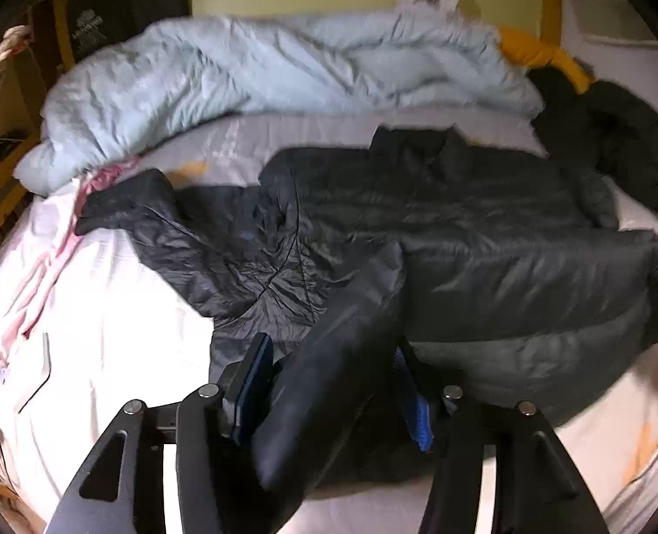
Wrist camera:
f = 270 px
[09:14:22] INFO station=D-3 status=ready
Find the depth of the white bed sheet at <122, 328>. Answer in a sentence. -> The white bed sheet at <122, 328> sits 21.6 cm from the camera.
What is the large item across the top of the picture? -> A light blue duvet
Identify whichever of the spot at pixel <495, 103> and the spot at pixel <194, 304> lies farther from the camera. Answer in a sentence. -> Of the spot at pixel <495, 103> and the spot at pixel <194, 304>, the more remote from the camera is the spot at pixel <495, 103>.
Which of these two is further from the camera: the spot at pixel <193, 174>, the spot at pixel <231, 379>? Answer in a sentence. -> Seen from the camera, of the spot at pixel <193, 174> and the spot at pixel <231, 379> the further one is the spot at pixel <193, 174>.
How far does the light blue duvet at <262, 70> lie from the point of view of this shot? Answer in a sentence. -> The distance between the lens and the light blue duvet at <262, 70> is 44.6 cm.
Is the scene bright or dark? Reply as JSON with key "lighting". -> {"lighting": "bright"}
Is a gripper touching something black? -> Yes, a black sleeve.
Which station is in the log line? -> D-3
